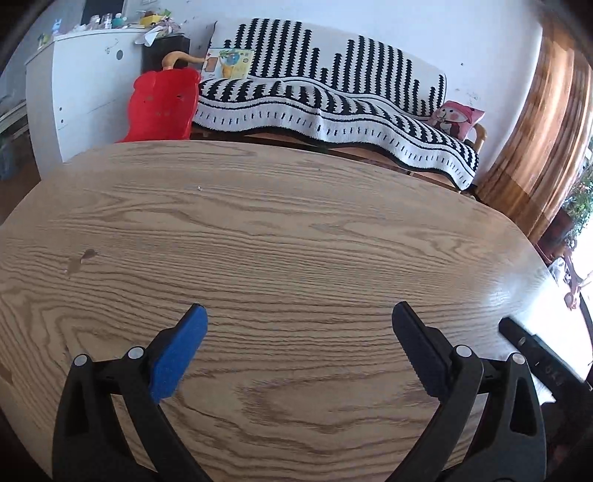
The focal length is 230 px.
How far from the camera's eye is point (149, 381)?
0.173 feet

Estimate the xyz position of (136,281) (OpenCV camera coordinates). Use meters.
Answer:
(-0.129, 0.033, 0.149)

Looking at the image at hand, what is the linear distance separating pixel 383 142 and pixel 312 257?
0.842 metres

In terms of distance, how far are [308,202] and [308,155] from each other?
0.466 ft

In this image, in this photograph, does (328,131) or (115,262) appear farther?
(328,131)

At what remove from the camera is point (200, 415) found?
0.317 ft

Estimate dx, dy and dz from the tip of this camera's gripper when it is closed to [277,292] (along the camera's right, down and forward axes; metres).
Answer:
(-0.015, 0.005, 0.041)

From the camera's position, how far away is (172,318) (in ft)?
0.453

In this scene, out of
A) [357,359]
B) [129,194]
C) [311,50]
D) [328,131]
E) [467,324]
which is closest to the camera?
[357,359]

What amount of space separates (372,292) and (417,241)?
114 mm

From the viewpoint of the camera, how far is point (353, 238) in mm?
234

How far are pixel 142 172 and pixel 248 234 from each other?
7.87 inches

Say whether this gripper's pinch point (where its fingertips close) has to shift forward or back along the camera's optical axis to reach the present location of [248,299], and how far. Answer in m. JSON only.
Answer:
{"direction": "forward", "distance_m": 0.032}

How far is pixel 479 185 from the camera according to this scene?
1687 millimetres

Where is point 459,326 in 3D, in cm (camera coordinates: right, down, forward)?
(16.0, 8.4, 17.3)

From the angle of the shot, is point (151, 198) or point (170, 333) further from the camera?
point (151, 198)

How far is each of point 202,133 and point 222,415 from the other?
0.974 metres

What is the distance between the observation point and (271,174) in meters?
0.297

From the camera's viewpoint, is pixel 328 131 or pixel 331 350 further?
pixel 328 131

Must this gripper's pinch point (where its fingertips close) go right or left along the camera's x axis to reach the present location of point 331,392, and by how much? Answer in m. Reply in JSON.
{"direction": "right", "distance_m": 0.022}

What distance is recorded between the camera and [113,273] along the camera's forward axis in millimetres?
147

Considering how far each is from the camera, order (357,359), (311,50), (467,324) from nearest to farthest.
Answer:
1. (357,359)
2. (467,324)
3. (311,50)

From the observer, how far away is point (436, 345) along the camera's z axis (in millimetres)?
69

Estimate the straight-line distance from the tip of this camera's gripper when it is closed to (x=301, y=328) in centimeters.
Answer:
3.6

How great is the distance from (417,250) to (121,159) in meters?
0.455

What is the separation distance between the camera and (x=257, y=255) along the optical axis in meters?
0.195

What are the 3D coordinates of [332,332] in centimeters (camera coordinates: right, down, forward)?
(2.5, 6.6, 15.5)
